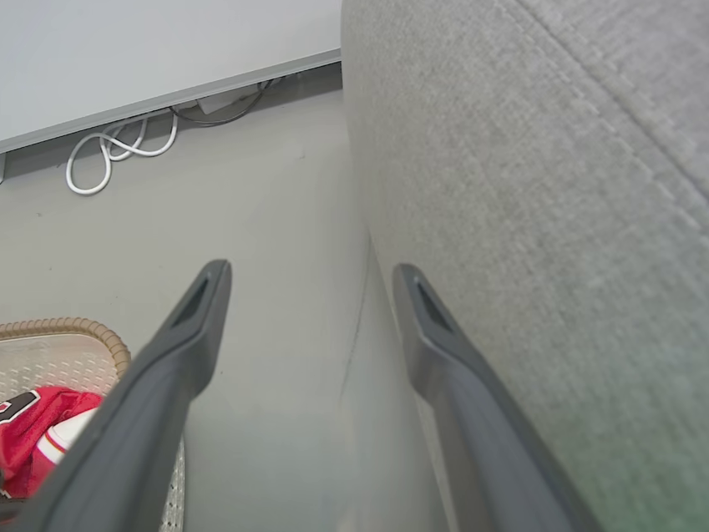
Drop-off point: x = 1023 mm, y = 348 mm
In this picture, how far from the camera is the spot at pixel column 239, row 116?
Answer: 65.3 cm
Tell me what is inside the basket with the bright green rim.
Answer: The basket's rim is actually tan, and it holds a red and white fabric item.
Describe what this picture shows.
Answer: A gripper's two dark grey fingers reach over a grey floor between a grey upholstered piece of furniture and a basket holding red and white fabric, with cables lying beneath a white furniture edge.
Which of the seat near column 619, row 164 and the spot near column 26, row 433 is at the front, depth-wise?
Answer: The seat
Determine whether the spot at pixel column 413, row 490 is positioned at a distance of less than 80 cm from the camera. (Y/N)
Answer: Y
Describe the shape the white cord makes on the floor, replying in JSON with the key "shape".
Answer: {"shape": "looped"}
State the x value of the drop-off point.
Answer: The drop-off point's x value is 1023 mm.
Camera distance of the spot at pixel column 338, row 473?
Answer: 35.8 cm
